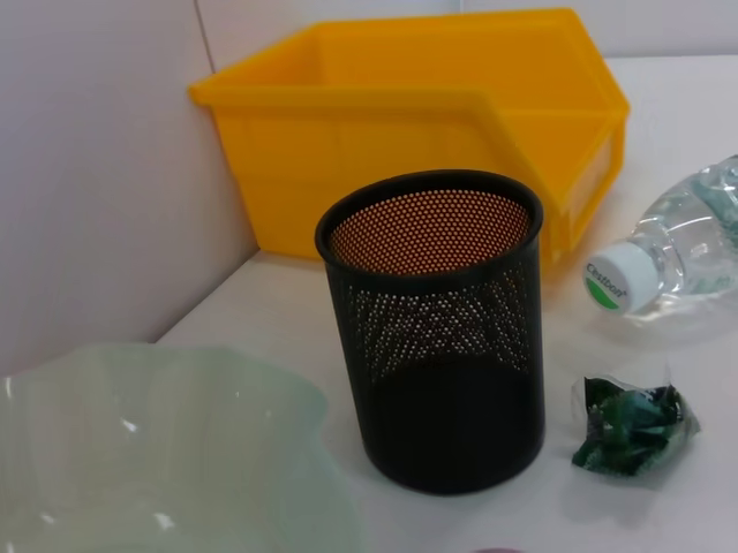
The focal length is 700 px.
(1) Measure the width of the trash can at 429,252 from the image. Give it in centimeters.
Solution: My estimate is 7.6 cm.
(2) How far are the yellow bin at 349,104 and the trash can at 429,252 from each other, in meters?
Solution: 0.103 m or so.
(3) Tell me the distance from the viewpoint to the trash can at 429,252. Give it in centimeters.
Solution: The camera is 30.3 cm from the trash can at 429,252.
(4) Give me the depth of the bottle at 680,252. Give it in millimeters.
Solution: Close to 327 mm.
